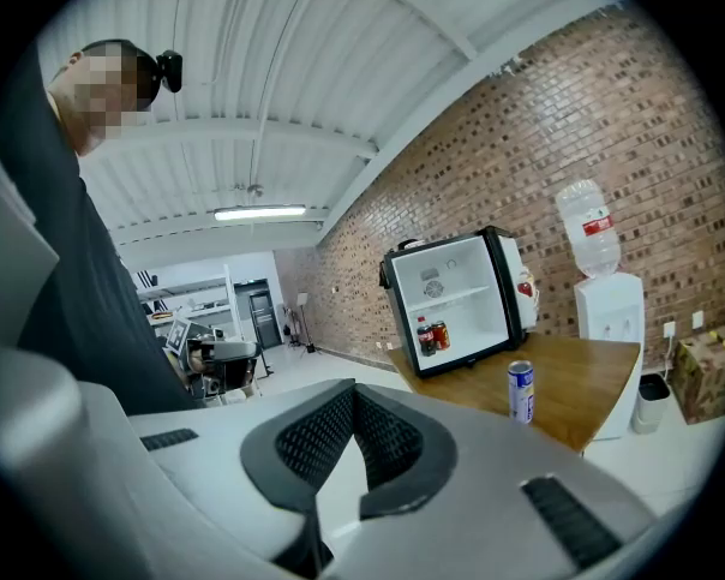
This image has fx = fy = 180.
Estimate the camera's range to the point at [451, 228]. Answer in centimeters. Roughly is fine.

149

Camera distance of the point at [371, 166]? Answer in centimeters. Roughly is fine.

209

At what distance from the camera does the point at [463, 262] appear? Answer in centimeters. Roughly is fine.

84

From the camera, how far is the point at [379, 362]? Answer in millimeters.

2756

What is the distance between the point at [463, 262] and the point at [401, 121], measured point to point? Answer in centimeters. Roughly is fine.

203

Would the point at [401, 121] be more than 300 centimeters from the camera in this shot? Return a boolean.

false

